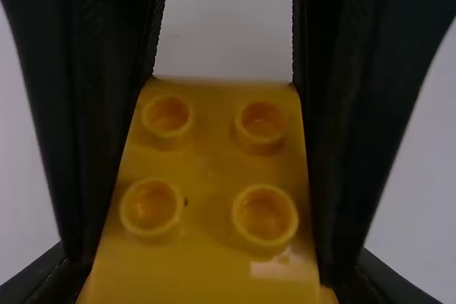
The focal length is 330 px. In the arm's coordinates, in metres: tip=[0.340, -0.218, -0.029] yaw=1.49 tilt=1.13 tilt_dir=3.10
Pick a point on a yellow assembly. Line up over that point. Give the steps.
Yellow assembly: at (212, 173)
Spot straight below the gripper: (203, 236)
Offset right in the image: about 0.005 m
Offset up in the image: about -0.005 m (measured in the arm's xy plane; from this camera angle, the point appears above the landing spot)
Image right, in the arm's axes = (cos(yaw), sin(yaw)) = (cos(1.49), sin(1.49)) = (0.081, 0.997)
Image up, in the arm's axes = (-sin(yaw), cos(yaw)) = (-0.997, 0.081)
Move = offset right * image right + offset up * image up = 0.005 * (0.081, 0.997) + (-0.005) * (-0.997, 0.081) = (0.005, 0.005) m
New position = tip + move = (0.340, -0.218) + (0.005, 0.005) = (0.345, -0.213) m
Length of the move = sqrt(0.005^2 + 0.005^2) = 0.007 m
Lined up already (within 0.02 m)? 0.007 < 0.02, so yes
